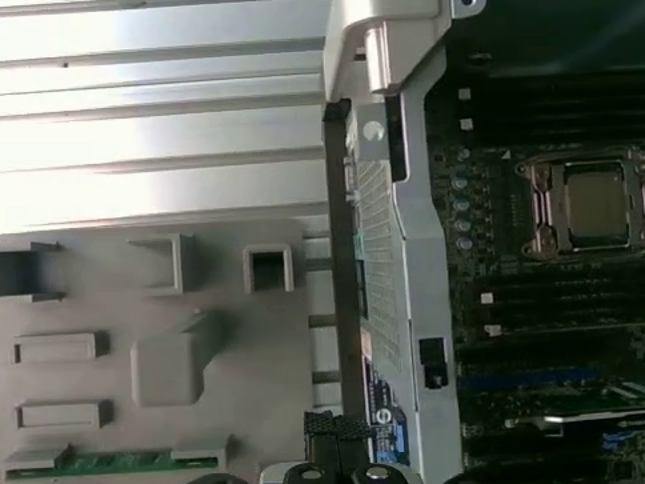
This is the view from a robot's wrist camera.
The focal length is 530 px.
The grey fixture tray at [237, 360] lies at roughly 363 millimetres from the camera.
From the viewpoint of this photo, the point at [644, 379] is 369 millimetres away.
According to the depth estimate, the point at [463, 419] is 360 millimetres from the camera.
